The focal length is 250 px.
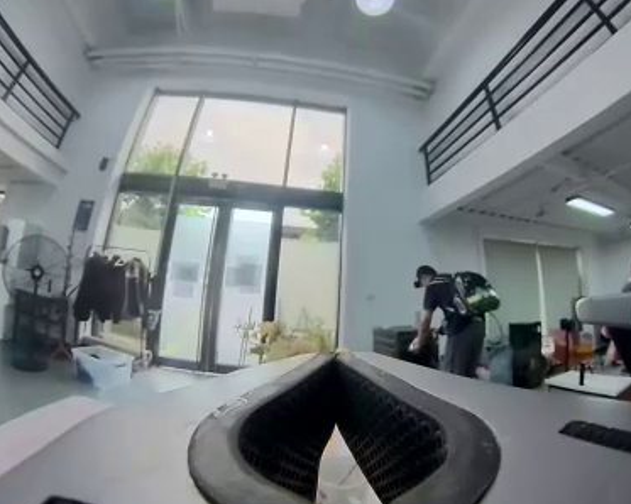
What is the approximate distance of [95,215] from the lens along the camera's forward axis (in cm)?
291.6

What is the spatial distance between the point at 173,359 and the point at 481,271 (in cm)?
459.4

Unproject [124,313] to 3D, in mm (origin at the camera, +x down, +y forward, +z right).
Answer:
(741, 2574, -2186)

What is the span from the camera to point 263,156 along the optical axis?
371.4 centimetres

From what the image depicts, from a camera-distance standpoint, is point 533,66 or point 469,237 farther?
point 469,237

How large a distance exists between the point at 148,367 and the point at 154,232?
178.7 cm

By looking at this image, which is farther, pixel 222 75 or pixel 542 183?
pixel 222 75

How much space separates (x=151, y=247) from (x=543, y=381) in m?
6.06

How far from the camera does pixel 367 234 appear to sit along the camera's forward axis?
352.3cm

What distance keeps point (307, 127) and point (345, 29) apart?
6.256ft

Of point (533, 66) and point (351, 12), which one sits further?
point (351, 12)

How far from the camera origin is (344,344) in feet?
10.66

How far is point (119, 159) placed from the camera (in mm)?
3131

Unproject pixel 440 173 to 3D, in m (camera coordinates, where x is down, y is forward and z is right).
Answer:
(-1.140, 3.402, 1.838)

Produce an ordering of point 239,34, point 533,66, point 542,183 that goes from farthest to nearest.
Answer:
1. point 239,34
2. point 542,183
3. point 533,66

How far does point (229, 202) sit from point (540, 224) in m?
5.59

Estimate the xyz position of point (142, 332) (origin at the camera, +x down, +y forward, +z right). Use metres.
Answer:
(0.993, 2.748, -2.066)

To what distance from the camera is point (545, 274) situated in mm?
3909

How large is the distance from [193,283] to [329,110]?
11.500 ft

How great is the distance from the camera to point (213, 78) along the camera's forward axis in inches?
137.73

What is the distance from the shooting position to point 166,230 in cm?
327.4

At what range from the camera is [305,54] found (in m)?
3.60

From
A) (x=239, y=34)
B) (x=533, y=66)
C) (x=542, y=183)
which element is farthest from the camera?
(x=239, y=34)
